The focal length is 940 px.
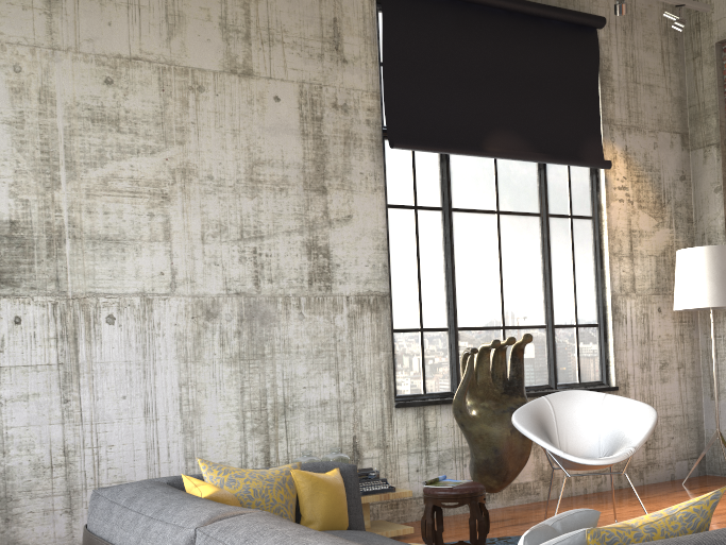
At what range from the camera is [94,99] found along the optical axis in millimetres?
6608

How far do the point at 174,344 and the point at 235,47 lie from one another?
89.5 inches

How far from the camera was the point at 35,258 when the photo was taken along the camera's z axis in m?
6.29

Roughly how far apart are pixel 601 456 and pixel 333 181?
2956 millimetres

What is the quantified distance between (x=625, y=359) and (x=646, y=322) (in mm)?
480

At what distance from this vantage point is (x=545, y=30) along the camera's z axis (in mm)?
8797

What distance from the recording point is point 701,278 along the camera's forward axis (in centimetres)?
858

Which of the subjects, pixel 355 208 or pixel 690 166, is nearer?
pixel 355 208

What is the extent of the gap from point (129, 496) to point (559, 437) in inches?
155

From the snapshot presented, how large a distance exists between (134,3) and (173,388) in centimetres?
272

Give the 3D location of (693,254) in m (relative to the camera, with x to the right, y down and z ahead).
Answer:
(3.06, -0.17, 8.66)

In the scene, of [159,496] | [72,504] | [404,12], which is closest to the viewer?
[159,496]

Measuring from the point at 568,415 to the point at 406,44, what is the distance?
11.0 ft

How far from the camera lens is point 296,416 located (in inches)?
280

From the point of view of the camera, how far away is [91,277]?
646 cm

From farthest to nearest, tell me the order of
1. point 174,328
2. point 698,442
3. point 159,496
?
point 698,442
point 174,328
point 159,496

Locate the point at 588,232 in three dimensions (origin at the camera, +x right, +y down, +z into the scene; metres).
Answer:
(2.16, -0.39, 9.03)

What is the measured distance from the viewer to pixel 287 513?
409cm

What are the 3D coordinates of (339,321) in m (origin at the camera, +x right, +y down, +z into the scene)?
(-0.18, 0.39, 7.41)

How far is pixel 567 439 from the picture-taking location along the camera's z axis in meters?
6.94

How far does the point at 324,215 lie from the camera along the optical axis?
744 centimetres

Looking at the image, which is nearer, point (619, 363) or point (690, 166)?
point (619, 363)

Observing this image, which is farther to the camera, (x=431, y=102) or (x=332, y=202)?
(x=431, y=102)
